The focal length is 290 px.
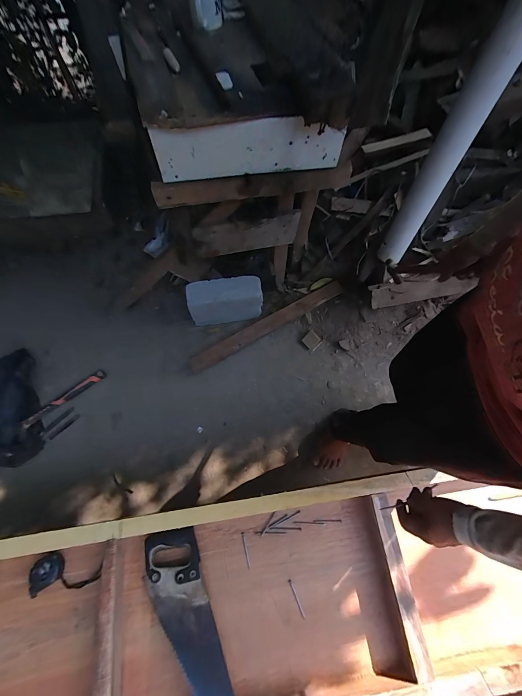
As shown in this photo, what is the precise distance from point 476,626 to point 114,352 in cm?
134.3

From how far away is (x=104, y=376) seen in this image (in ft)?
3.838

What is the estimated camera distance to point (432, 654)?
0.624 m

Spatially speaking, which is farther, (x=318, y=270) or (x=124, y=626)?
(x=318, y=270)

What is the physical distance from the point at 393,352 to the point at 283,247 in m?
0.616

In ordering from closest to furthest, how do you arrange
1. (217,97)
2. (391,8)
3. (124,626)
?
1. (124,626)
2. (217,97)
3. (391,8)

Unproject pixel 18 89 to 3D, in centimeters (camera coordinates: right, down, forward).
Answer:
(-121.7, -129.5, 147.6)

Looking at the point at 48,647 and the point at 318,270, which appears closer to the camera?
the point at 48,647

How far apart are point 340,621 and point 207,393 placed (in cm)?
77.2

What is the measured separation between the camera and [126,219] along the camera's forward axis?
1.393 meters

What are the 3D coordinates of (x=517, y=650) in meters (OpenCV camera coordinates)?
(0.535, 0.632, 0.614)

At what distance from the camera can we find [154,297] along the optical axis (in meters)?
1.326

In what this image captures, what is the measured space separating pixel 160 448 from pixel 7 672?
1.954ft

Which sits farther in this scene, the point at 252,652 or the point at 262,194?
the point at 262,194

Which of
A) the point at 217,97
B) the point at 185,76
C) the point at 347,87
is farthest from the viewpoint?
the point at 217,97

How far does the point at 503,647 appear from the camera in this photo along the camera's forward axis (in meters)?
0.625

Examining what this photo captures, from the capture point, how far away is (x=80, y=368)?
115.1 centimetres

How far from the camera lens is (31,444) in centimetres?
106.7

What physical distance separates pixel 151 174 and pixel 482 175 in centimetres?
131.2

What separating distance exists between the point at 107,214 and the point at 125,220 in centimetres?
9.2

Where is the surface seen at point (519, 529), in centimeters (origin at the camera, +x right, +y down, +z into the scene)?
(34.9, 24.6, 39.8)

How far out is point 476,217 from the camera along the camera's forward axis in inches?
41.09

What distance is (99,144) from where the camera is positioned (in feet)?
3.492
